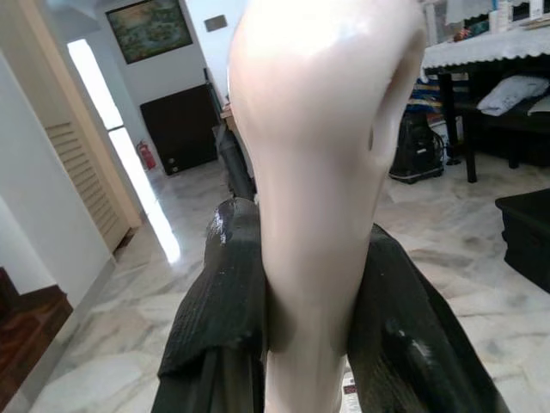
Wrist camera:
Given 15 cm, is the surface at [302, 367] nearer the camera than that?

Yes.

Say which is more distant from the camera: the surface at [505, 16] or the surface at [267, 276].

The surface at [505, 16] is the more distant one.

Could you check which is nearer to the camera, the surface at [296, 340] or the surface at [503, 360]?

The closer one is the surface at [296, 340].

how far away is the surface at [521, 356] from the camera in this shot
Give it in centimetres.

95.8 cm or so.

The surface at [519, 386] — depth? Give it in centimetres.

Close to 90.9 cm.

How far would I have to move to get from the surface at [505, 16] to the surface at [521, 356] in a straight line? Give it in centimetres.

It's about 141.3 cm.

Could you tell me how far apart the surface at [503, 360] and the surface at [296, 340] really are? Give it in centimetres.

About 115.3 cm.

